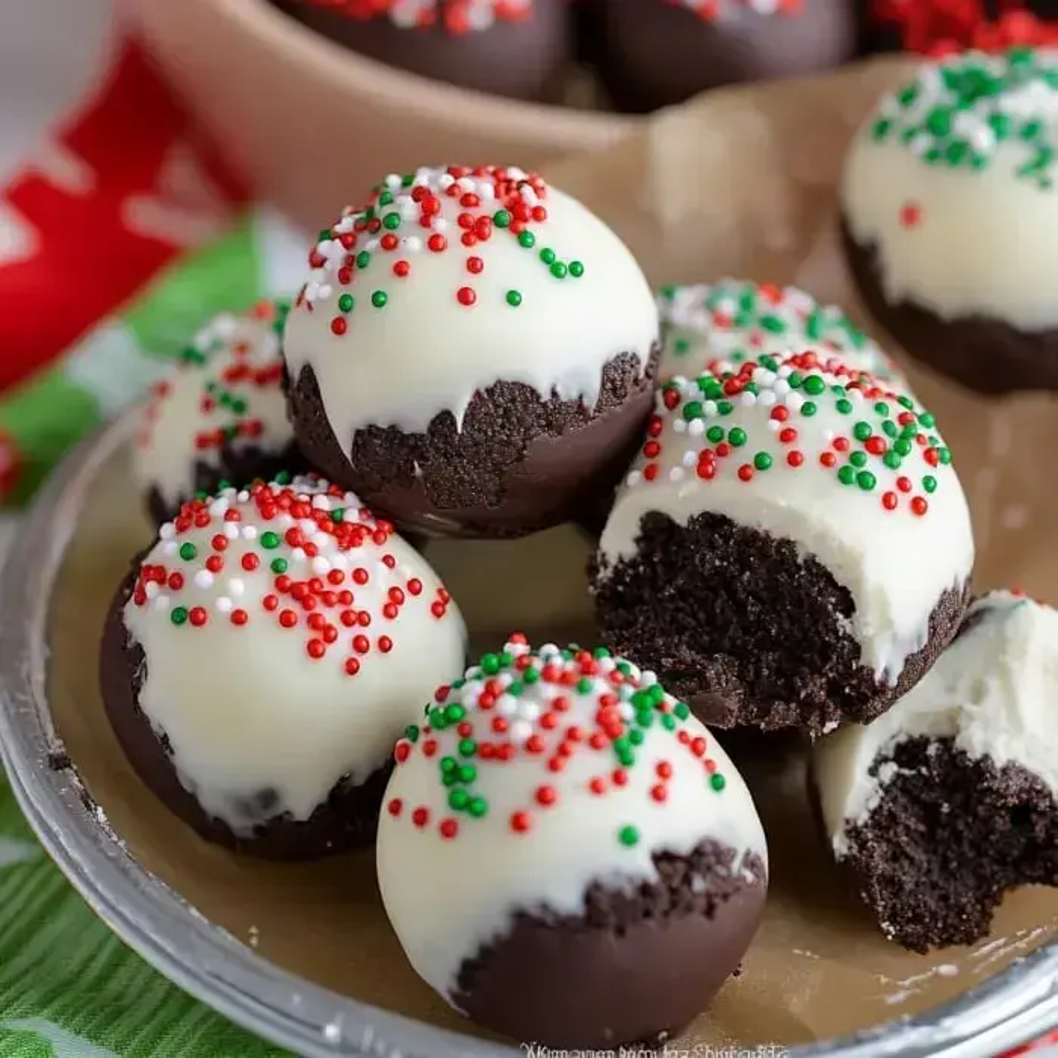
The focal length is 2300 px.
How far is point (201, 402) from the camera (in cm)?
26.0
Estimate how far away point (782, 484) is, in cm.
22.5
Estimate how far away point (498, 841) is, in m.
0.203
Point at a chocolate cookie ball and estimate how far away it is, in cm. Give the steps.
Pixel: (570, 850)
Edges: (467, 671), (673, 1031)
Apparent size = sqrt((673 - 467)**2 + (1031 - 671)**2) = 415 px
Physical size ~ 3.7 cm
Depth = focal length * physical size / apparent size = 2300 * 3.7 / 415 = 20.5 cm
